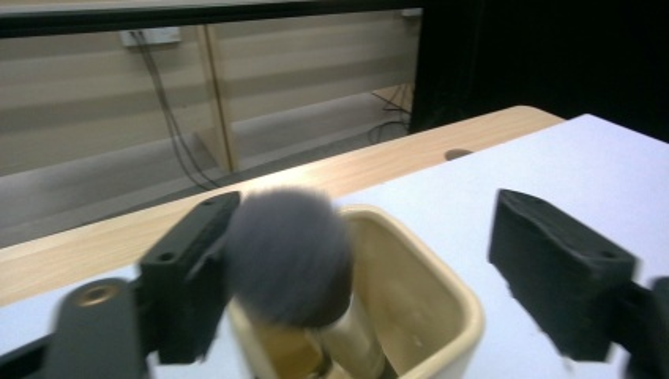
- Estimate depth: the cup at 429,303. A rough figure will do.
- roughly 15 centimetres
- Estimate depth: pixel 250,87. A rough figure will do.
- roughly 137 centimetres
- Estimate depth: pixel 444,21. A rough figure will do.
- roughly 120 centimetres
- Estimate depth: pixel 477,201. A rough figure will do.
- roughly 35 centimetres
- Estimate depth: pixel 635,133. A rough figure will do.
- roughly 48 centimetres
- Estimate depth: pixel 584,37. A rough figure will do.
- roughly 95 centimetres
